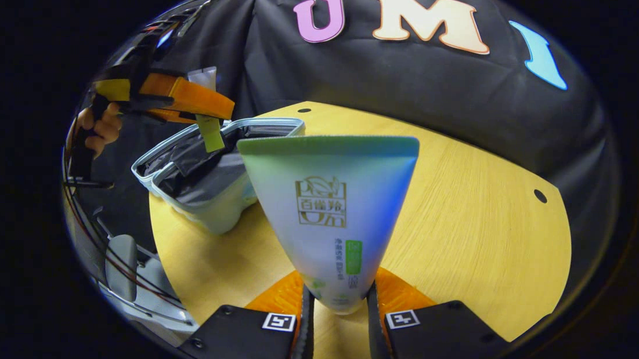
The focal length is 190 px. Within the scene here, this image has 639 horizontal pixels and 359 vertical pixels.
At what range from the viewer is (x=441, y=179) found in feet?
1.079

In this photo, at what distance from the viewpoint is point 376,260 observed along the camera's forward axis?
0.073 m

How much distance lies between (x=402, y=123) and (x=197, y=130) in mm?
714

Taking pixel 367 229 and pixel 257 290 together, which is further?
pixel 257 290

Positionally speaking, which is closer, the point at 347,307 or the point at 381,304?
the point at 381,304

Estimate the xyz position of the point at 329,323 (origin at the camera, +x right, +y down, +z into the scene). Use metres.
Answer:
(0.005, 0.176, 0.145)

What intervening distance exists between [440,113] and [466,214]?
0.417 meters

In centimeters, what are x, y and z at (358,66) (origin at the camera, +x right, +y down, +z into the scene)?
(13.0, -47.9, 56.5)

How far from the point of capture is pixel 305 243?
69mm

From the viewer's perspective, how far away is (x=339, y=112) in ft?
2.300

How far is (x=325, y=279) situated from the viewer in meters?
0.079

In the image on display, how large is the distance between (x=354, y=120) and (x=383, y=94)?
15.9 centimetres

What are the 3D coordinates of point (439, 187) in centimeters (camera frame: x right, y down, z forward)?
(23.2, 1.5, 31.1)

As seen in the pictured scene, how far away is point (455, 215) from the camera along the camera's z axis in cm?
24.6

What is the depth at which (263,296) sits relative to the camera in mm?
90

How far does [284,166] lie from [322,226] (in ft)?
0.087

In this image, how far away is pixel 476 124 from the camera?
0.407 m

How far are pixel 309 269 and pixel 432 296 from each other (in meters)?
0.186

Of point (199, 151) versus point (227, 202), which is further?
point (199, 151)

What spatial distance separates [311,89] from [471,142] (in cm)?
70.5

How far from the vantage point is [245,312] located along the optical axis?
0.065 m

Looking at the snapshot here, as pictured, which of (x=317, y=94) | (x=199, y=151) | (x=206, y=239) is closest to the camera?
(x=206, y=239)

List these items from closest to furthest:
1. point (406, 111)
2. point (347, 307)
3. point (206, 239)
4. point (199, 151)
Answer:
point (347, 307), point (206, 239), point (199, 151), point (406, 111)
